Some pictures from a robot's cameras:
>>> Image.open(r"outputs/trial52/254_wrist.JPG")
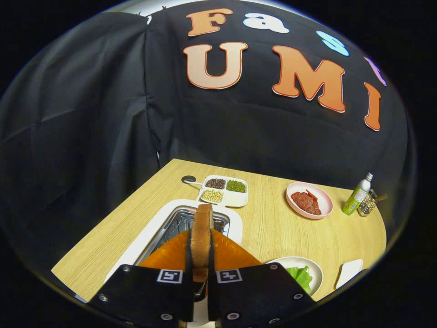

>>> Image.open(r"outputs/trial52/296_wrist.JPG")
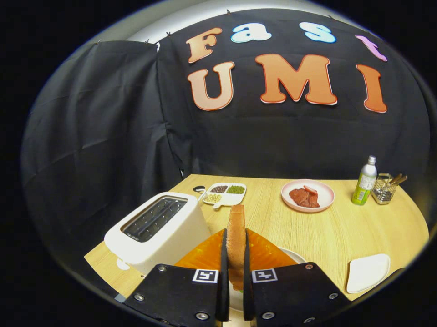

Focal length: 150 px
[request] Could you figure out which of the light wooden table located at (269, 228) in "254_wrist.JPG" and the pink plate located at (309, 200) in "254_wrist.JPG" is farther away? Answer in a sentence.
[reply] Between the light wooden table located at (269, 228) in "254_wrist.JPG" and the pink plate located at (309, 200) in "254_wrist.JPG", the object deeper in the scene is the pink plate.
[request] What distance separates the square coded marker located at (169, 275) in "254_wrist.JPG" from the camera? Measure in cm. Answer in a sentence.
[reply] Looking through the camera, the square coded marker located at (169, 275) in "254_wrist.JPG" is about 5.5 centimeters away.
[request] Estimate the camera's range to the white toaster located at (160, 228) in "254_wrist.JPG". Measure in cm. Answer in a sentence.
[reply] The distance between the lens and the white toaster located at (160, 228) in "254_wrist.JPG" is 16.9 centimeters.
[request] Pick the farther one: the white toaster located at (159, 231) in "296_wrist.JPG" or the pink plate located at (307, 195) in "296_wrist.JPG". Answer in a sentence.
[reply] From the camera's viewpoint, the farther of the white toaster located at (159, 231) in "296_wrist.JPG" and the pink plate located at (307, 195) in "296_wrist.JPG" is the pink plate.
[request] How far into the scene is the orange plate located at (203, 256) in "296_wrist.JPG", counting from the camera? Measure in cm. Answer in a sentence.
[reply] The distance between the lens and the orange plate located at (203, 256) in "296_wrist.JPG" is 8.6 centimeters.
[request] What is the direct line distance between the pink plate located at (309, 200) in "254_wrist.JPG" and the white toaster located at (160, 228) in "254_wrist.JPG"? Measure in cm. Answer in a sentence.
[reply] Measured in 3D, the distance from the pink plate located at (309, 200) in "254_wrist.JPG" to the white toaster located at (160, 228) in "254_wrist.JPG" is 47.7 centimeters.
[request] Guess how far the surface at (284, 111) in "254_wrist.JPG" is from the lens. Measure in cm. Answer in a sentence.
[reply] Looking through the camera, the surface at (284, 111) in "254_wrist.JPG" is about 58.7 centimeters away.
